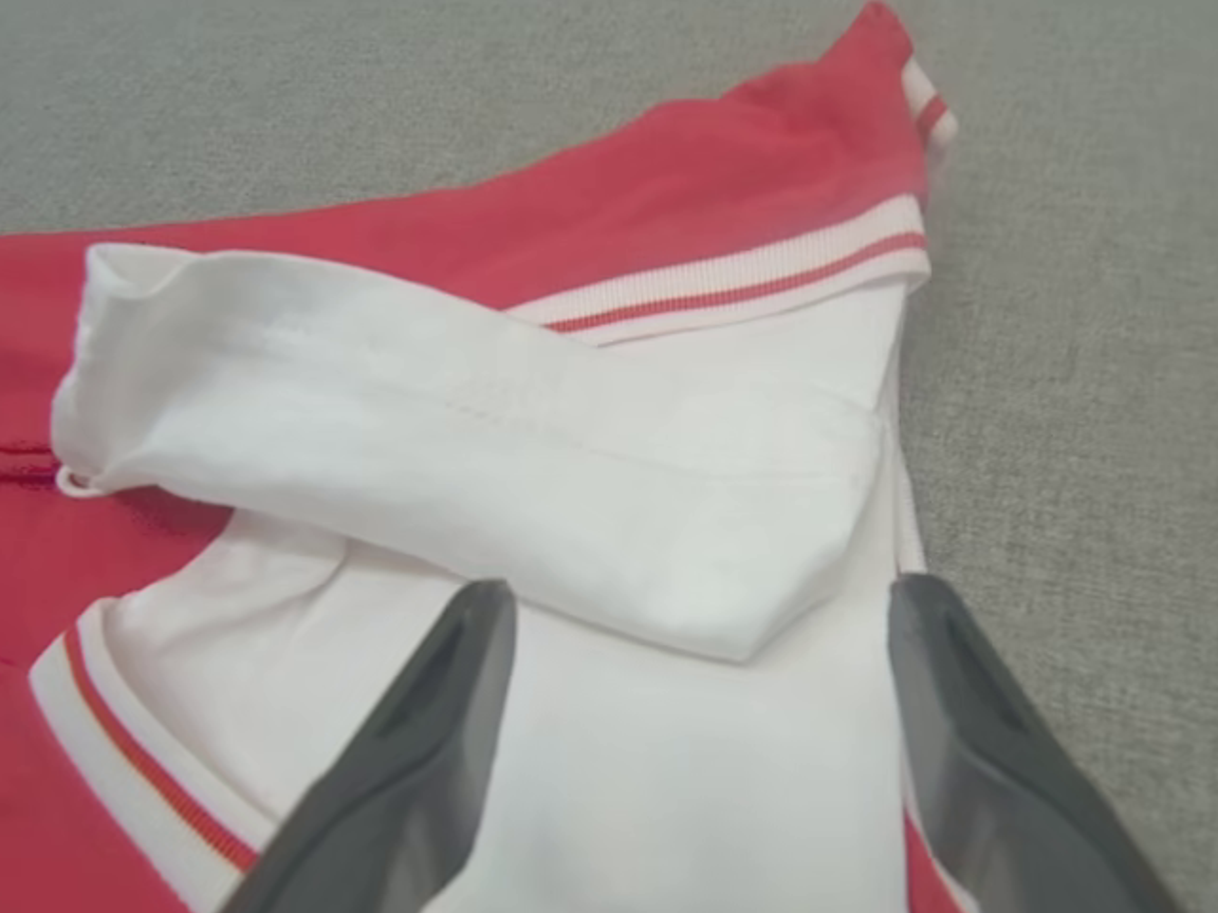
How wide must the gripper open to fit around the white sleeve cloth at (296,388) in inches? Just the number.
1.5

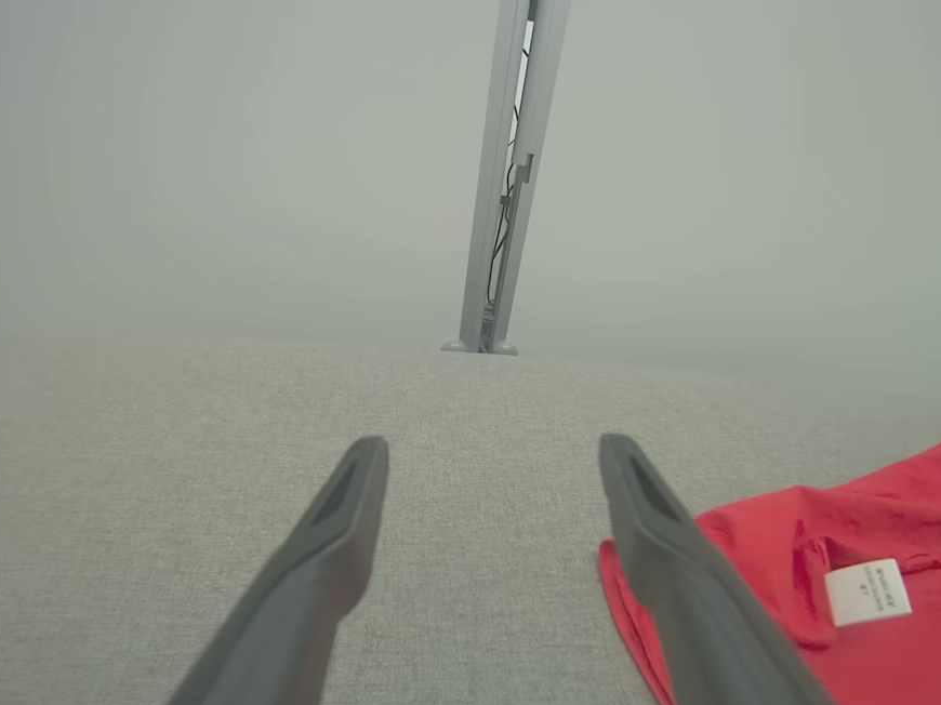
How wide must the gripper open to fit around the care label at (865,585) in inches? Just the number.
1.1

